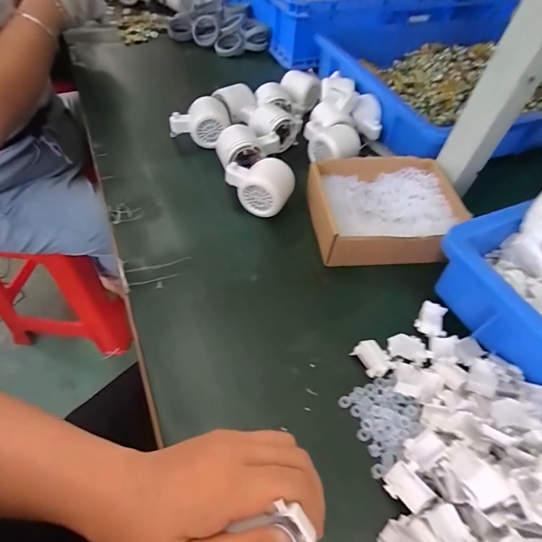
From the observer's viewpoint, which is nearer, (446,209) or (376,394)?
(376,394)

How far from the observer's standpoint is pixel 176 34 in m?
0.773

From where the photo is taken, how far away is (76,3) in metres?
0.526

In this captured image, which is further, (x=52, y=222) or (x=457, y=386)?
(x=52, y=222)

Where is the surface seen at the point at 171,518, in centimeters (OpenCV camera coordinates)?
(-5.2, 12.9, 18.2)

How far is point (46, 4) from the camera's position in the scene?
20.19 inches

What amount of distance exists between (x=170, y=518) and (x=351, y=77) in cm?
64.7

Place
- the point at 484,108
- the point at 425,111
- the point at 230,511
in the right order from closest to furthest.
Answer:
the point at 230,511 → the point at 484,108 → the point at 425,111

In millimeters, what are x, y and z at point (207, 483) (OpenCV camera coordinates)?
(-35, 118, 193)

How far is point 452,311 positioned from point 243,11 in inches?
31.35

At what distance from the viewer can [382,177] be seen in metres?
0.459

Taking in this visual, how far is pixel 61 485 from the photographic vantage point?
223 millimetres

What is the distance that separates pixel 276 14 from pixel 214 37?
14.3 cm

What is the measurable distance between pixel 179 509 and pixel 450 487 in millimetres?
203

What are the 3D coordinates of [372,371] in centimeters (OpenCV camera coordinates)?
(9.4, 9.2, 32.0)

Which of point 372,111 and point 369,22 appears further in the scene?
point 369,22

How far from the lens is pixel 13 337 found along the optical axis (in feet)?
3.607

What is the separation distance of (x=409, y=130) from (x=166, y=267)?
1.373ft

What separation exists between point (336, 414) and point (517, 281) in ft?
0.672

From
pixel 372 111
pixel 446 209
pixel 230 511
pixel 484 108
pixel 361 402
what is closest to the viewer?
pixel 230 511

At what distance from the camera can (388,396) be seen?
30.9 cm

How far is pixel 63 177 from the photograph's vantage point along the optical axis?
2.308ft

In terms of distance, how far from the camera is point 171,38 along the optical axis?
77.9cm
